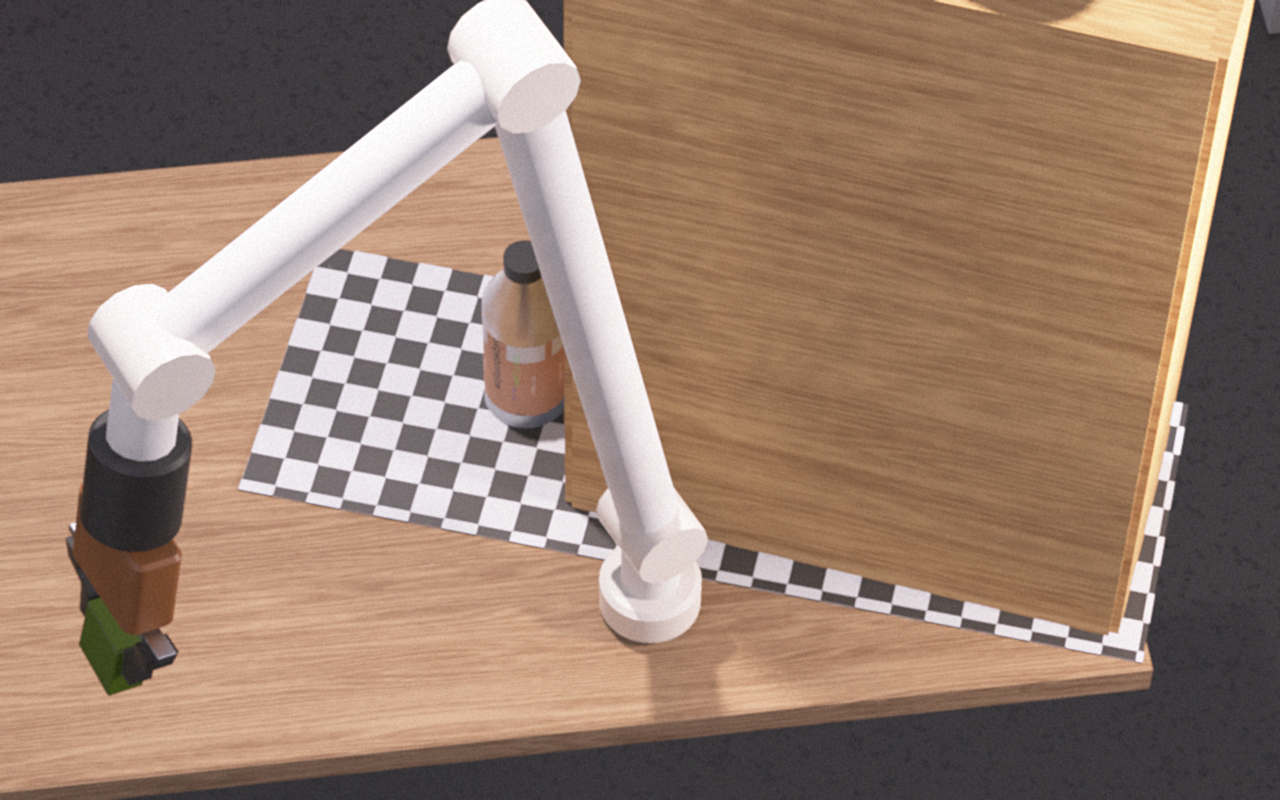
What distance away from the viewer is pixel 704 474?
2.918 metres

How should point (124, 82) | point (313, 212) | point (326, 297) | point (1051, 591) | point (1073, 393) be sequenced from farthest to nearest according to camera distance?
point (124, 82), point (326, 297), point (1051, 591), point (1073, 393), point (313, 212)

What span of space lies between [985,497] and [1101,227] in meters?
0.316

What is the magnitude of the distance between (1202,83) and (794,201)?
31.0cm

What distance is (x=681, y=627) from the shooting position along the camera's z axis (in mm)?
2921

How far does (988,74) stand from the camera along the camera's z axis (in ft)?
8.222

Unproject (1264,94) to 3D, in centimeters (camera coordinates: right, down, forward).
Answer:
(66.3, -32.4, 439.8)

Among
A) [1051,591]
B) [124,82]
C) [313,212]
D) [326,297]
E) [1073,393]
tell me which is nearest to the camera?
[313,212]

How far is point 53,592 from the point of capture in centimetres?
294.8

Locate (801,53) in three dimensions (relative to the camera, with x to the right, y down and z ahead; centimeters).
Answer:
(9.9, -21.2, 253.9)

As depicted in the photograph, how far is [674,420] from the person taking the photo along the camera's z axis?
2877mm

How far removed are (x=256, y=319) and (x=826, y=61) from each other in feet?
2.308

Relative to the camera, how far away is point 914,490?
2.863 metres

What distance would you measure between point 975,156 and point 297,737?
666 mm

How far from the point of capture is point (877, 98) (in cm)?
255.2

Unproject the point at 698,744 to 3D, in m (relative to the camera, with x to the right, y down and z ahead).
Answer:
(0.055, 0.325, 3.906)

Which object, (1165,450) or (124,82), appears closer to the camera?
(1165,450)

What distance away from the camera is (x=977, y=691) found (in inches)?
114.79

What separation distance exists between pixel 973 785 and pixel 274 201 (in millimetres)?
1063

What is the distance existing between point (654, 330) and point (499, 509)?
10.05 inches

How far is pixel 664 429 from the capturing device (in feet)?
9.478

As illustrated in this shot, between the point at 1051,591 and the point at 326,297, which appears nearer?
the point at 1051,591
